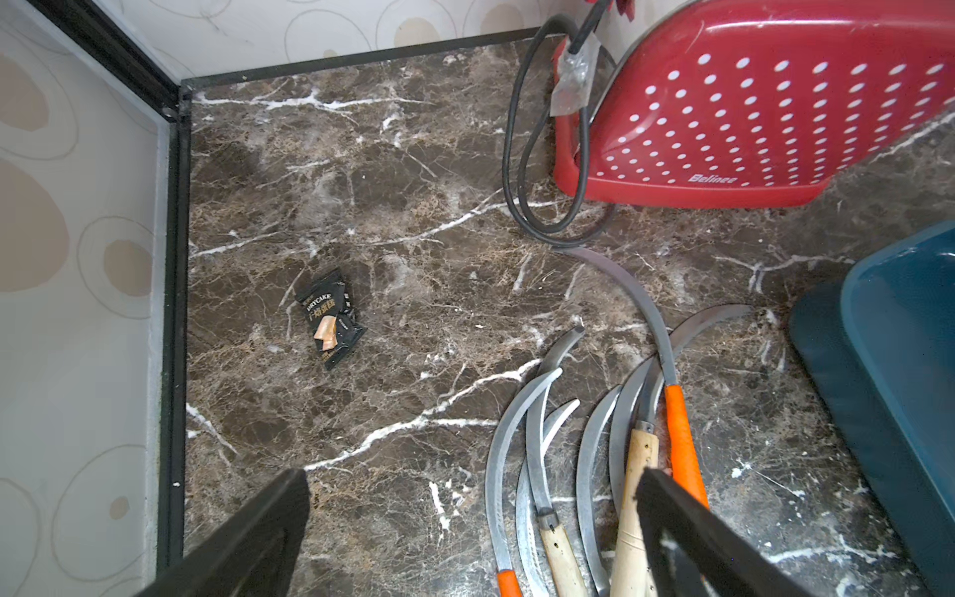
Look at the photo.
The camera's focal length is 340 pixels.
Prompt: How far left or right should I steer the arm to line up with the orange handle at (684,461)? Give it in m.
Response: 0.187 right

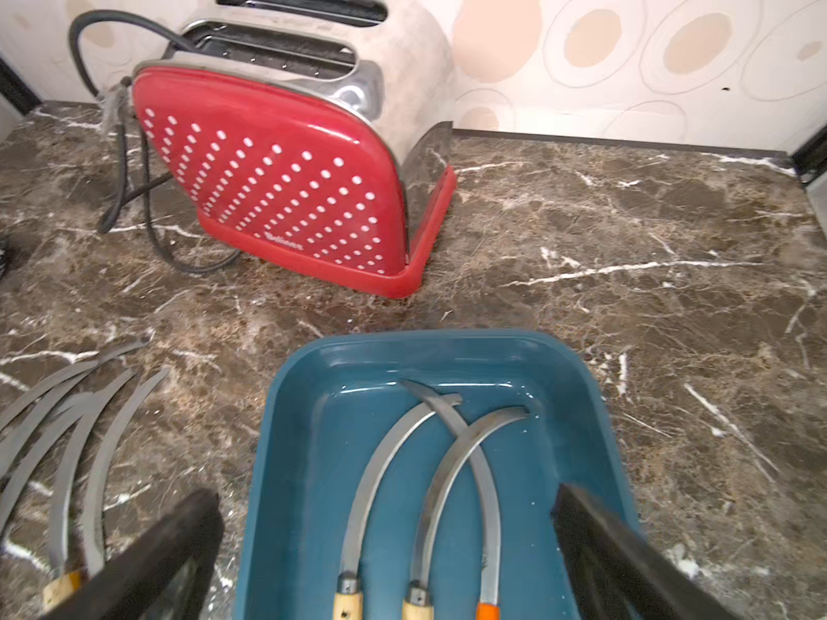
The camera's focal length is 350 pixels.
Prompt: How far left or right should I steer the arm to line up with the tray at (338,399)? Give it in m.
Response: 0.048 left

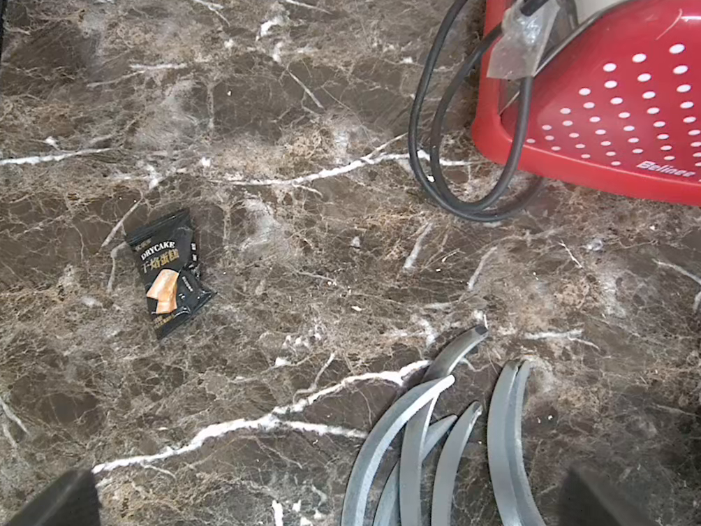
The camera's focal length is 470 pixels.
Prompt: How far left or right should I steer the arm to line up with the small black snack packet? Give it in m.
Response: 0.126 left

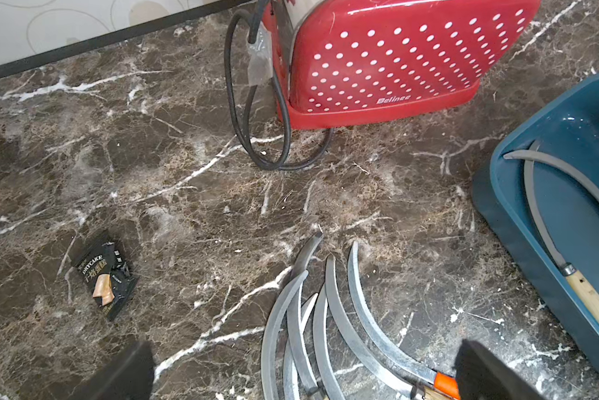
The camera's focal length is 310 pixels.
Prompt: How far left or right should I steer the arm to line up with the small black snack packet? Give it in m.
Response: 0.222 left

